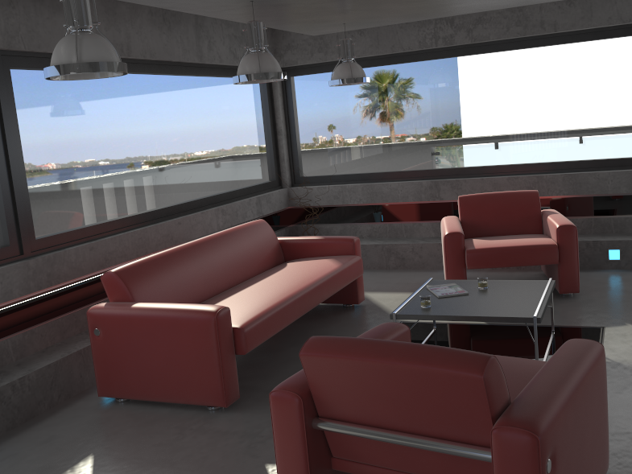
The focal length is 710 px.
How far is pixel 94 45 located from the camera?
3.36m

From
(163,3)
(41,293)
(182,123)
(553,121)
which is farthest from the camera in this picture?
(553,121)

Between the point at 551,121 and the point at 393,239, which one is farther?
the point at 393,239

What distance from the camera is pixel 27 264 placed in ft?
16.9

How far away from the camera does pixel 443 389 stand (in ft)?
8.56

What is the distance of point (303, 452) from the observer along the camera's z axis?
3.01 meters

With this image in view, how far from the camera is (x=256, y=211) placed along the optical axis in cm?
825

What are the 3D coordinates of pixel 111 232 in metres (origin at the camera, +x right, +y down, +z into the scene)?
(-1.73, -0.04, 6.08)

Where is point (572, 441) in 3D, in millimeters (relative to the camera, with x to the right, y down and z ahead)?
(976, 777, 2713)

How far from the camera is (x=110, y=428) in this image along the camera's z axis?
4.47 meters

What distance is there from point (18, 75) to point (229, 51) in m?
2.90

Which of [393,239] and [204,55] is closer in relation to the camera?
[204,55]

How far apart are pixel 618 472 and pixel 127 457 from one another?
8.46ft

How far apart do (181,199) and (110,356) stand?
264 cm

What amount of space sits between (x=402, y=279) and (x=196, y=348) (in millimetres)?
3610

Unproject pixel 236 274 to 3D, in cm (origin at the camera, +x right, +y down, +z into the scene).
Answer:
(-67, 32, 605)

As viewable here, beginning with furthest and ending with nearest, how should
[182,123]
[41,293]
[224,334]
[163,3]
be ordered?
1. [182,123]
2. [41,293]
3. [163,3]
4. [224,334]

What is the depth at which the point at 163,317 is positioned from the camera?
456cm

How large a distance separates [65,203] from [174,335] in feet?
5.98

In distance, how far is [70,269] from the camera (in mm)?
5533

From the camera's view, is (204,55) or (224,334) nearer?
(224,334)

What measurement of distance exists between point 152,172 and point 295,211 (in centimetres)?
264

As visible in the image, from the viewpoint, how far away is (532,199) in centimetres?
708
